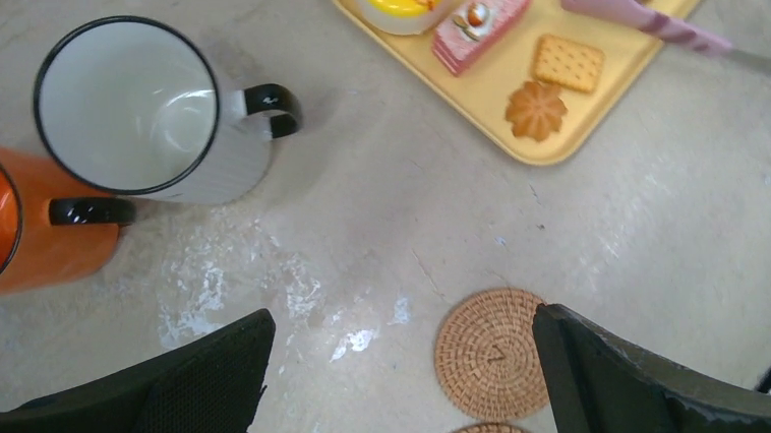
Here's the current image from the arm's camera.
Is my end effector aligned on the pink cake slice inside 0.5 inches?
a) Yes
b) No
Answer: b
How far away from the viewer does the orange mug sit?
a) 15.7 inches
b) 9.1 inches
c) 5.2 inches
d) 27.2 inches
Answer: b
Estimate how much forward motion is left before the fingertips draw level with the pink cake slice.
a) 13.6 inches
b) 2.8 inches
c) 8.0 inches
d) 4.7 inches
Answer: c
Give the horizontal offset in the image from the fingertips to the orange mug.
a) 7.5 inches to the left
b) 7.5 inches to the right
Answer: a
